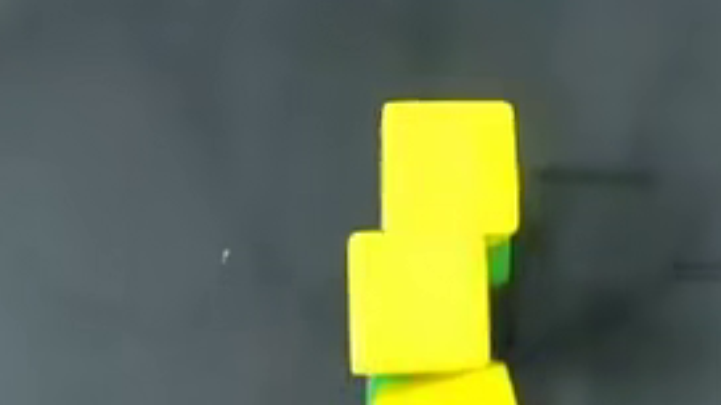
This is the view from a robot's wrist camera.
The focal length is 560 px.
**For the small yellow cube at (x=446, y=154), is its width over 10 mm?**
yes

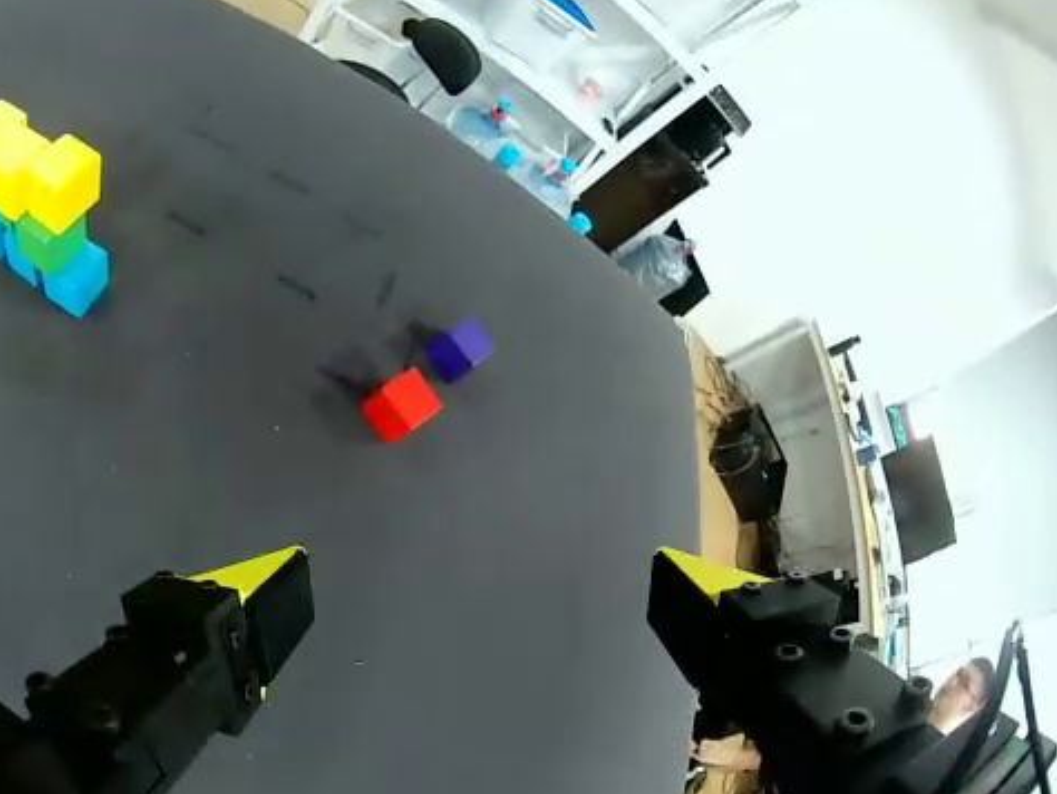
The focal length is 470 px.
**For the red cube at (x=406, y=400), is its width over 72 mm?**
no

